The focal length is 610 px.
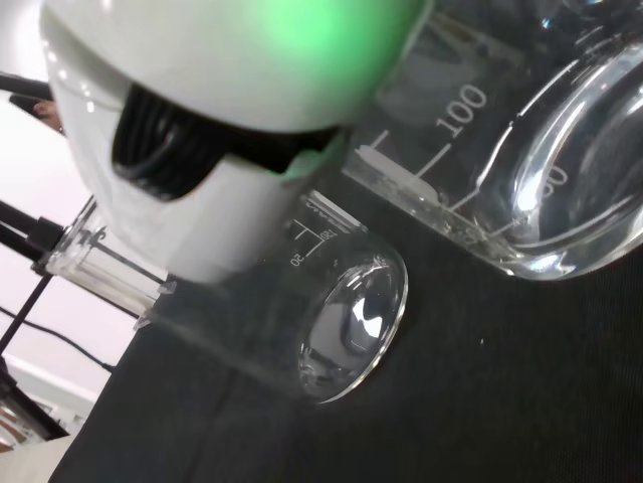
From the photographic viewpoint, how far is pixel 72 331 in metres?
1.565

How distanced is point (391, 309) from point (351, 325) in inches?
0.79

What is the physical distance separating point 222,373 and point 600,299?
0.644ft

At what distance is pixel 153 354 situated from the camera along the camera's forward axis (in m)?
0.408

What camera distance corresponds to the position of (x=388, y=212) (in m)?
0.243

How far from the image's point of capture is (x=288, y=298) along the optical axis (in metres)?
0.227

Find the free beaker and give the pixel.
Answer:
(337, 317)

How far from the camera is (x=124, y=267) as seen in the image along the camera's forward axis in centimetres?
17.3

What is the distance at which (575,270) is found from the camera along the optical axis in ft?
0.479

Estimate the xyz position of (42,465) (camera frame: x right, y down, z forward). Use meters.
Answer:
(-0.229, 0.181, 0.505)

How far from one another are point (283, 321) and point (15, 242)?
60.9cm

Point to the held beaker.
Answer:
(502, 141)

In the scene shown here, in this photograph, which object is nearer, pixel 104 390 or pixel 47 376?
pixel 104 390

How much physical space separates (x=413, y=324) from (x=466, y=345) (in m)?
0.027

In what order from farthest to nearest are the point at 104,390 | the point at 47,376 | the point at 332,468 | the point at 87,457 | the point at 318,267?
the point at 47,376 → the point at 104,390 → the point at 87,457 → the point at 318,267 → the point at 332,468

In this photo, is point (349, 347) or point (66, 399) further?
point (66, 399)

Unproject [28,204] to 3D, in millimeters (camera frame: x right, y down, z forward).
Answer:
(-739, -96, 1551)

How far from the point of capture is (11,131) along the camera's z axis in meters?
1.493

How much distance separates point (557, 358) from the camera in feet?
0.451
